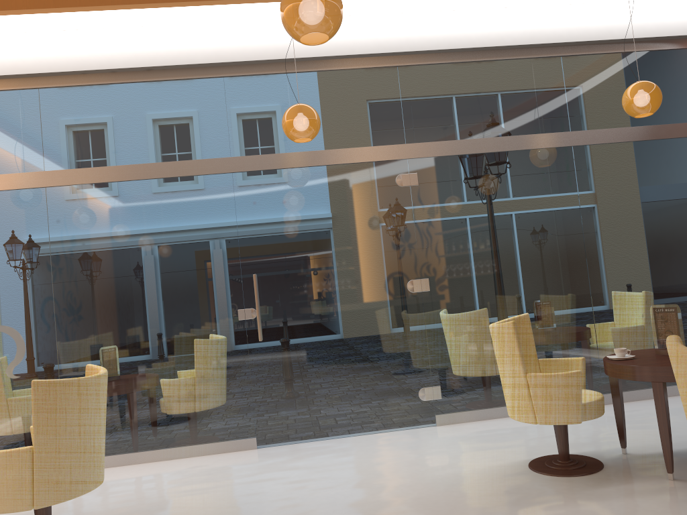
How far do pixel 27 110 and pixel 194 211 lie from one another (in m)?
1.72

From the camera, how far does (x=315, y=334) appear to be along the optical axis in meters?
5.42

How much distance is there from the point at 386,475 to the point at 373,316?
1.63m

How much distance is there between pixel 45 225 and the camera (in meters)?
5.25

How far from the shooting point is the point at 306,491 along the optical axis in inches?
158

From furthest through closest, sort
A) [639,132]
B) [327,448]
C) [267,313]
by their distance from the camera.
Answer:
1. [639,132]
2. [267,313]
3. [327,448]

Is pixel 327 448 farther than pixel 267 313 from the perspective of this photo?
No

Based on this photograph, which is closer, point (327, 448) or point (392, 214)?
point (327, 448)

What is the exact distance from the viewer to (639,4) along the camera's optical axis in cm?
587

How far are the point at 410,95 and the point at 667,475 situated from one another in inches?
148

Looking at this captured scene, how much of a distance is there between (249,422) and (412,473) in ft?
5.74

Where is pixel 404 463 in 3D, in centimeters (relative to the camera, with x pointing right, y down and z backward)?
(45, 153, -441)

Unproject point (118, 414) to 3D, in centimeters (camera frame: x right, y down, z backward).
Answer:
(-197, 137, -520)

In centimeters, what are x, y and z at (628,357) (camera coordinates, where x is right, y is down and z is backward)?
(187, 66, -391)

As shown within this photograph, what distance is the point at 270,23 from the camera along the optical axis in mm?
5485

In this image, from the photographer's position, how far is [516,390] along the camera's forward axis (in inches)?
152

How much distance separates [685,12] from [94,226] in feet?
19.8

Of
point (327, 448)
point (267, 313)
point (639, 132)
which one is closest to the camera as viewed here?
point (327, 448)

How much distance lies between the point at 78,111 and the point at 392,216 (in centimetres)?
300

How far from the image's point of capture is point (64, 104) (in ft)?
17.5

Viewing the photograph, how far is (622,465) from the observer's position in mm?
3899

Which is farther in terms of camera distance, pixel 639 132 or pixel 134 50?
pixel 639 132

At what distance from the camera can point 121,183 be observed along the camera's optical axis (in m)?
5.34
